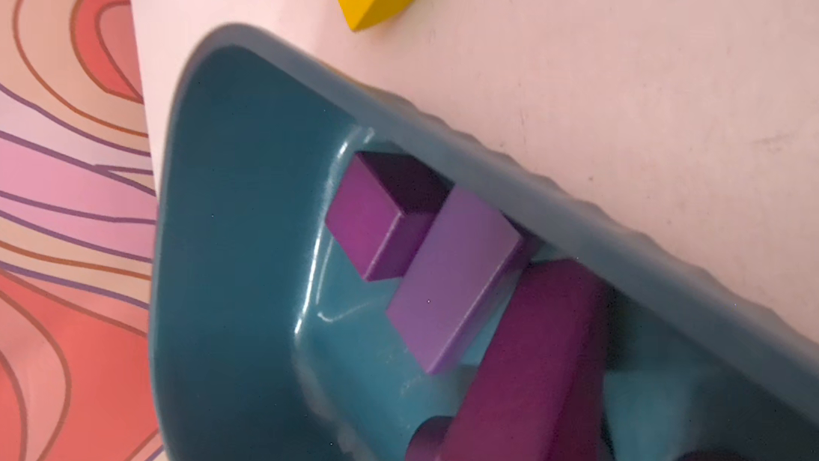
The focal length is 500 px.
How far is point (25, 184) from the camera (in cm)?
36.0
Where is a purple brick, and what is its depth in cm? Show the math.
Position in the image: (386, 205)
Edges: (338, 191), (424, 237)
Apparent span = sqrt((424 - 338)^2 + (237 - 191)^2) = 98 px
Actual span ≈ 3.5 cm
Distance from the camera = focal length * actual span / apparent span = 500 * 3.5 / 98 = 17.9 cm
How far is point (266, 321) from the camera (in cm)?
23.5
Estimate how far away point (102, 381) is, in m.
0.38
